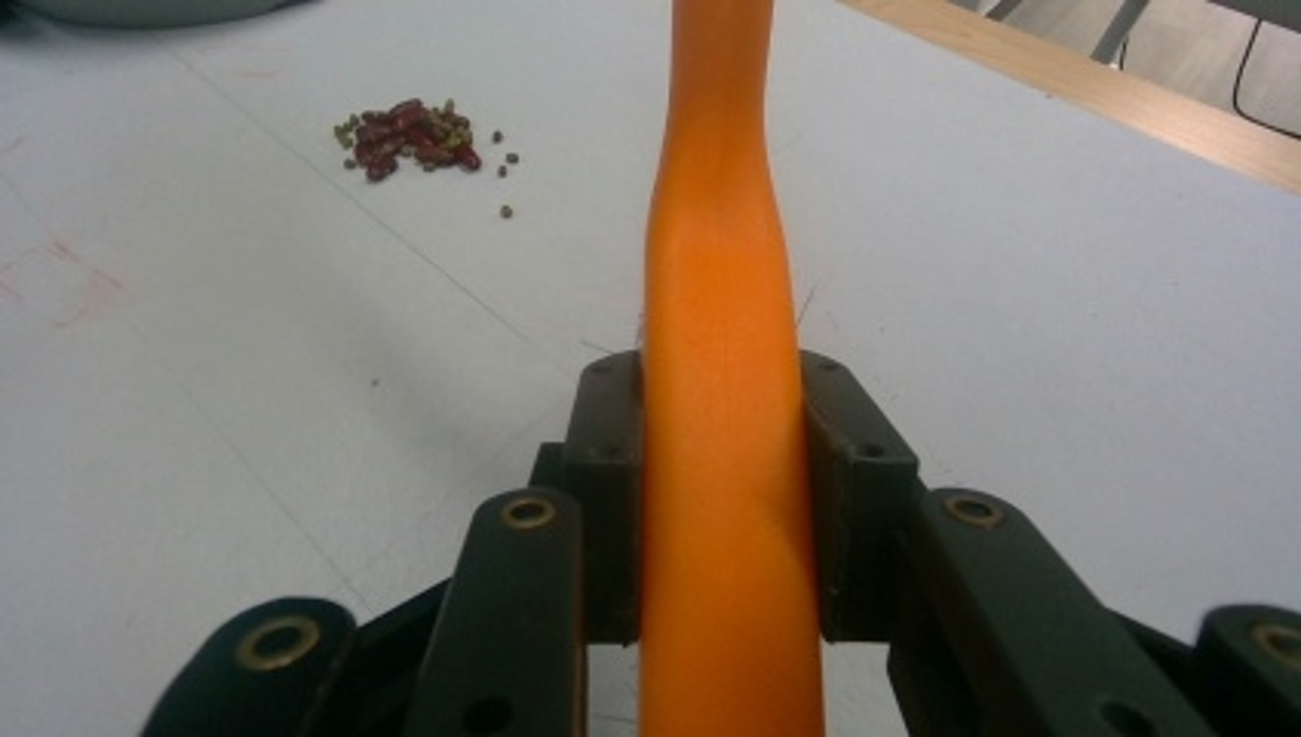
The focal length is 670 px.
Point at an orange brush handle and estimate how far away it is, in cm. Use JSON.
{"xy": [728, 594], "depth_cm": 7.8}
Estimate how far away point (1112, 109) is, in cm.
37.5
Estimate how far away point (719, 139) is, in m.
0.116
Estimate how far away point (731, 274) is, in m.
0.103
